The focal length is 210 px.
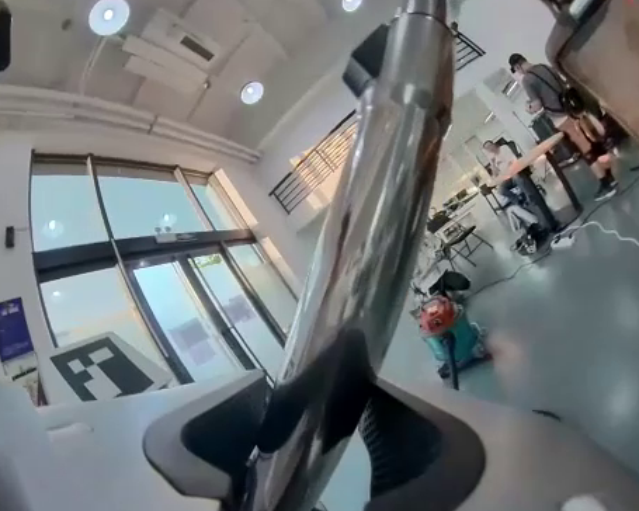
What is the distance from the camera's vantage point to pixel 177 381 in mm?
1728

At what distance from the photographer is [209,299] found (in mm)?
2683

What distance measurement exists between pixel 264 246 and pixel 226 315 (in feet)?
6.024

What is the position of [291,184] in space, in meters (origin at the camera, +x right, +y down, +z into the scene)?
(-0.714, -1.828, 5.307)

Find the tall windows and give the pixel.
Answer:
(152, 312)

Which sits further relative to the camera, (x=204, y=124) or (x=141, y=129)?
(x=204, y=124)

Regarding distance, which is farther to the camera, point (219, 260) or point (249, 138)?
point (249, 138)

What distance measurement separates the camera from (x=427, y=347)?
64.00 inches

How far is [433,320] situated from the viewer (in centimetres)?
114.2

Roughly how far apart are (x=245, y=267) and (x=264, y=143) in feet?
12.237

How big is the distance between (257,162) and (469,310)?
19.319ft

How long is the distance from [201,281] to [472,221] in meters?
5.627

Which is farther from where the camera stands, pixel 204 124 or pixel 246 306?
pixel 204 124

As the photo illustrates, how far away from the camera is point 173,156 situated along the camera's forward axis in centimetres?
354.6

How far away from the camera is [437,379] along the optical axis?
3.860ft

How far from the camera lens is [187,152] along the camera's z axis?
3777 mm

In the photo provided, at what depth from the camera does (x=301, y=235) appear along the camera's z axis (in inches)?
215.34

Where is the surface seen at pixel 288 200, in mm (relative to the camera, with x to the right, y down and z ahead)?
(-794, -1442, 5388)
